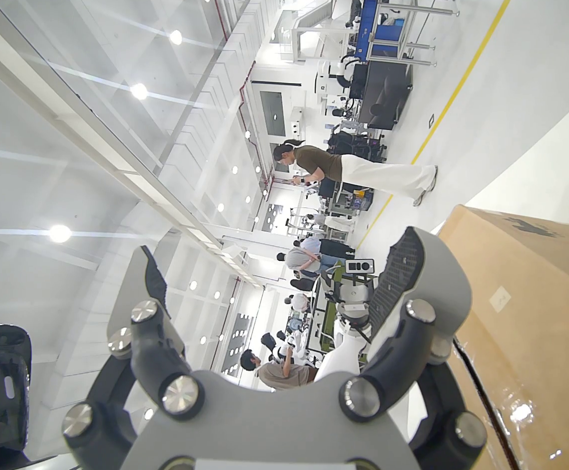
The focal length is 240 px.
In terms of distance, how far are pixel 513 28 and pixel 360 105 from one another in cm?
280.7

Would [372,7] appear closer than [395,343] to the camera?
No

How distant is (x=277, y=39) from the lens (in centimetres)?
553.0

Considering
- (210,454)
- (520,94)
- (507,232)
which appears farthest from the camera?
(520,94)

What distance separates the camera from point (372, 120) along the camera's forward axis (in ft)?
13.320

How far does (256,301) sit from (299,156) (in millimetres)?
5293

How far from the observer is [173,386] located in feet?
0.186

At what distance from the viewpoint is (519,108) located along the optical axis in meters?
1.251

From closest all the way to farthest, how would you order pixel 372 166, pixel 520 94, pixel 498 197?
1. pixel 498 197
2. pixel 520 94
3. pixel 372 166

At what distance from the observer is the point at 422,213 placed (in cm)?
241.3

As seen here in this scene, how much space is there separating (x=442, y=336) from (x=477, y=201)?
2.025 ft

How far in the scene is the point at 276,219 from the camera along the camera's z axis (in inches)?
244.26

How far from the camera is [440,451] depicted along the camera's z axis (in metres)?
0.056

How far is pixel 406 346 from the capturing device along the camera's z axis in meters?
0.066

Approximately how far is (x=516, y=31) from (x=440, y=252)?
223.2 cm

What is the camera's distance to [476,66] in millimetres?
1761

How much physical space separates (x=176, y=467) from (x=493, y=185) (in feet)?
2.154

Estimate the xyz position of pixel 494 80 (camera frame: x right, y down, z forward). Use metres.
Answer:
(1.429, -1.047, 1.516)

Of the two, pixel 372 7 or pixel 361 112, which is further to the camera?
pixel 361 112

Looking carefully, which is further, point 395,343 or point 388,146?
point 388,146

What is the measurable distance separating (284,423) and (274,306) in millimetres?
6858

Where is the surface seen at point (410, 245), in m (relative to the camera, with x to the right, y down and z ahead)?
(0.048, 0.004, 0.092)

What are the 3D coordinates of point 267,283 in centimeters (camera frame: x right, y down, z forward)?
(-55.8, 137.2, 677.8)
